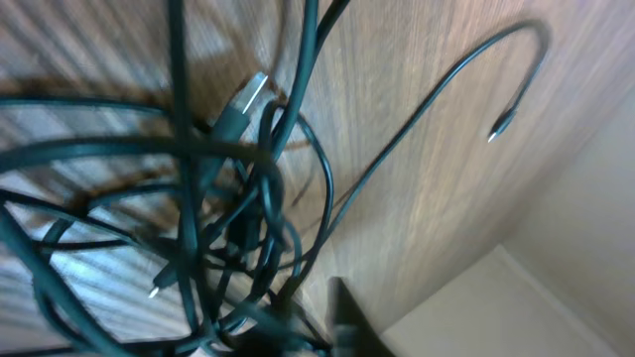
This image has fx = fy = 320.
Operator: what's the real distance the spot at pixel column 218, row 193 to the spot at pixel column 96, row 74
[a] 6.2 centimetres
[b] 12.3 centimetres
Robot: a
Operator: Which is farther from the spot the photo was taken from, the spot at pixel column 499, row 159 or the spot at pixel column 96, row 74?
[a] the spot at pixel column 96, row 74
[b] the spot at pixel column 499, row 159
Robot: b
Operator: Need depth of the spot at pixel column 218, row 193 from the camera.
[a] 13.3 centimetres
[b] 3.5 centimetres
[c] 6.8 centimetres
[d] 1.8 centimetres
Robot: a
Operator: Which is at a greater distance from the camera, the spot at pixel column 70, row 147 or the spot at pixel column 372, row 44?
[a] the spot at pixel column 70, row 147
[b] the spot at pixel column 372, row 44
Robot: b
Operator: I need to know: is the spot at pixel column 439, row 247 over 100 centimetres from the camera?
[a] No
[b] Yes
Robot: a
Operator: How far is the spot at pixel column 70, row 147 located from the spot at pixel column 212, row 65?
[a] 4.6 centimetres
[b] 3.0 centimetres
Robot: a
